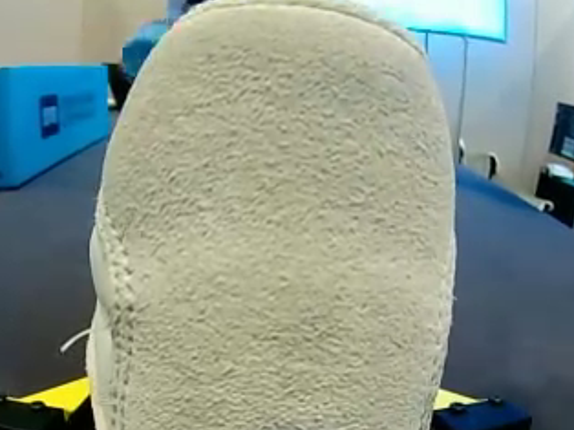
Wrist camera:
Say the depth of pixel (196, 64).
56 millimetres
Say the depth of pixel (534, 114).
2121 millimetres
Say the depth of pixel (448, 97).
2028 millimetres
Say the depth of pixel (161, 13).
2194 millimetres
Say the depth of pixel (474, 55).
1957 millimetres
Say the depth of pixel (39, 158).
411 millimetres
